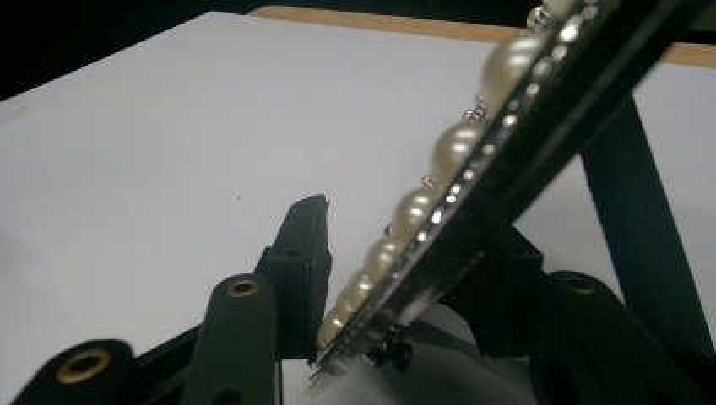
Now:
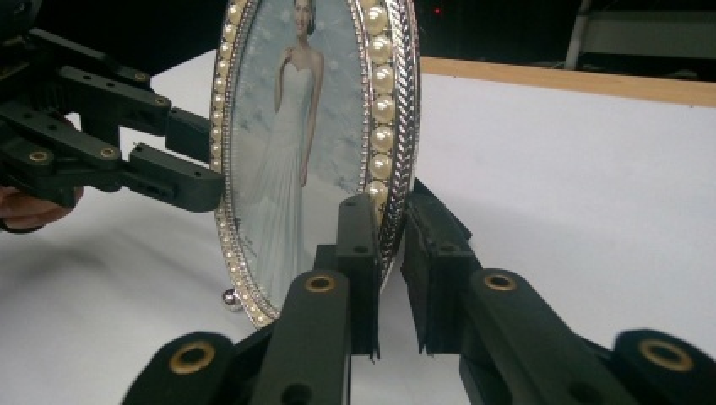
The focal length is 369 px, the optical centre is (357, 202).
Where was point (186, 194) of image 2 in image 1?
moved
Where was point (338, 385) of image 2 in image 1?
on the gripper
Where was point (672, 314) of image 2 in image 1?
out of view
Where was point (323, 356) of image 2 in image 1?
on the gripper
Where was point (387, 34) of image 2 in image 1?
out of view
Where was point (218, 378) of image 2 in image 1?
on the gripper
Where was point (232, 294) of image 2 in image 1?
hidden
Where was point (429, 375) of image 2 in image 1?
out of view
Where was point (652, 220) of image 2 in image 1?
out of view
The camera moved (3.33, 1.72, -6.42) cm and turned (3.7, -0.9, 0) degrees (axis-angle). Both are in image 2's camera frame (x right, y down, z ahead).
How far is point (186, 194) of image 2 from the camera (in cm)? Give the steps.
Same point in image 1: it moved, so can't triangulate
Depth ≈ 17.0 cm
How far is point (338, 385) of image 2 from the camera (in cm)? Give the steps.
Same point in image 1: it moves with the camera, so can't triangulate
Depth ≈ 4.7 cm
